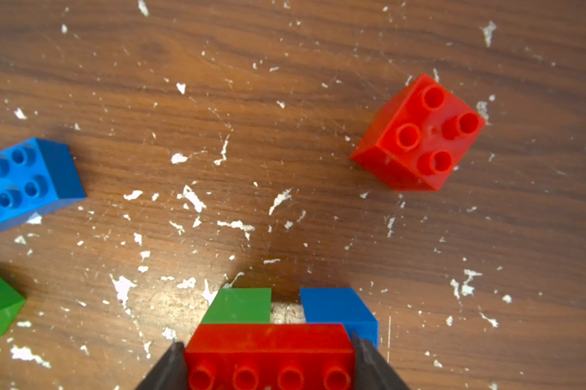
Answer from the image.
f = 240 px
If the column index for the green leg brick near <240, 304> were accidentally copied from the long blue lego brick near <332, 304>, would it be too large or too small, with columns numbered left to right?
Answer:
Too large
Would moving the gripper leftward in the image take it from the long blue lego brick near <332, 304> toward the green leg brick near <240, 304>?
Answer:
Yes
